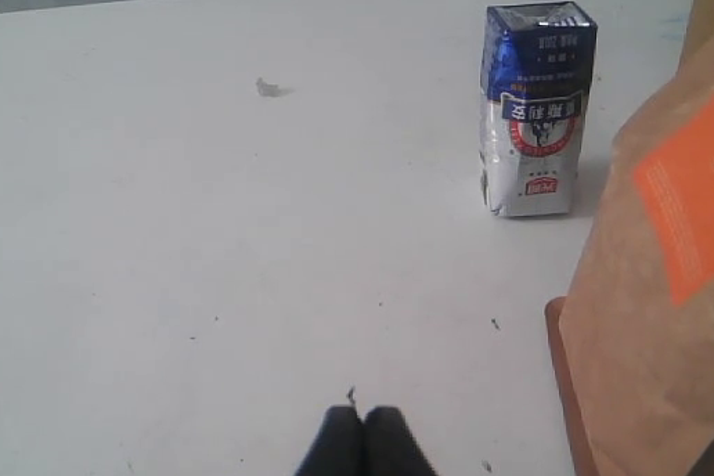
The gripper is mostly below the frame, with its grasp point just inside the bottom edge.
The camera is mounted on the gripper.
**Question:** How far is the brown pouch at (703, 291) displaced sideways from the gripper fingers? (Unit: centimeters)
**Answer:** Right: 9 centimeters.

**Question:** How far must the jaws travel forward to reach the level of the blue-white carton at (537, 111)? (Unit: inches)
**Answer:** Approximately 9 inches.

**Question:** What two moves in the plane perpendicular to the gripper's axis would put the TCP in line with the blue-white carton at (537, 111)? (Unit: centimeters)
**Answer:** Right: 8 centimeters, up: 3 centimeters.

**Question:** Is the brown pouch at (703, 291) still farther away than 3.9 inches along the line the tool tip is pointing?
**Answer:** No.

